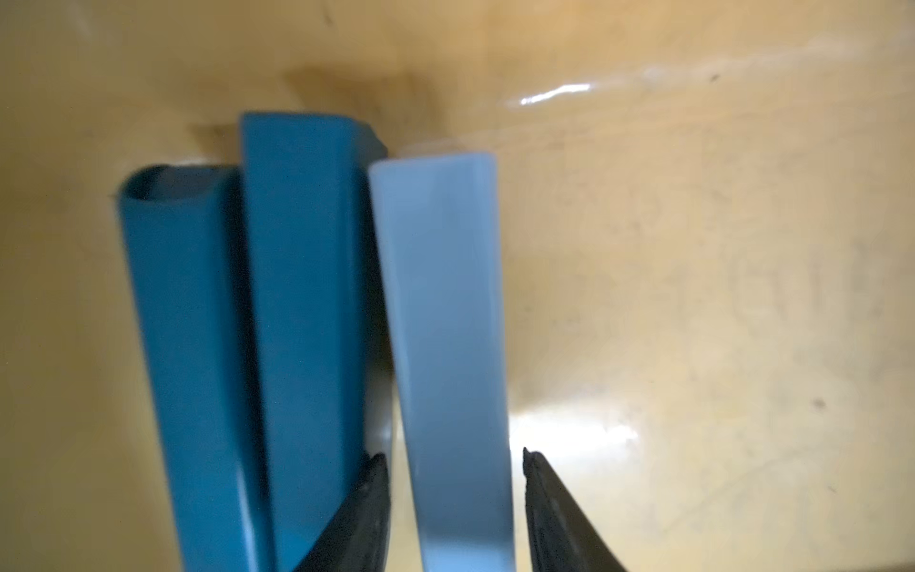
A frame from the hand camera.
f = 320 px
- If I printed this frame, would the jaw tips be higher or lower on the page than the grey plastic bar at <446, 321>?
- The jaw tips are lower in the frame.
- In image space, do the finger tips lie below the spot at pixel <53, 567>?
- No.
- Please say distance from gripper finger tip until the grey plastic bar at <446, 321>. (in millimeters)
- It measures 50 mm.
